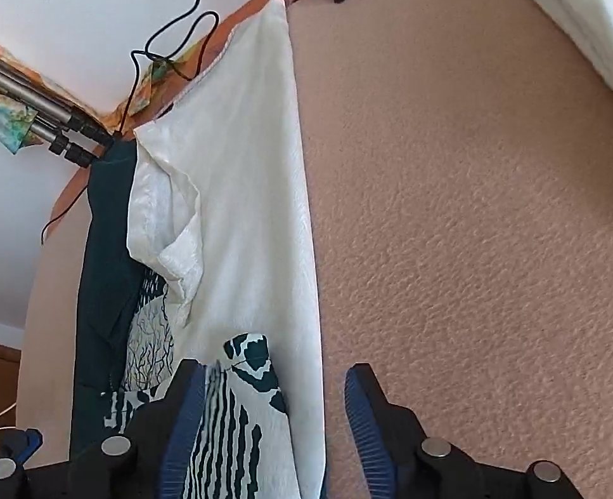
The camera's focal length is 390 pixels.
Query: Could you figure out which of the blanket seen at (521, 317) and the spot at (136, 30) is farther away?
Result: spot at (136, 30)
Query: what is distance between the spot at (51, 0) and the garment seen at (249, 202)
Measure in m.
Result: 0.365
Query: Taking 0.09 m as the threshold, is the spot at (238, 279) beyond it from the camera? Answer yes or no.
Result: Yes.
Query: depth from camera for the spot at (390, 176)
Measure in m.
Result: 0.180
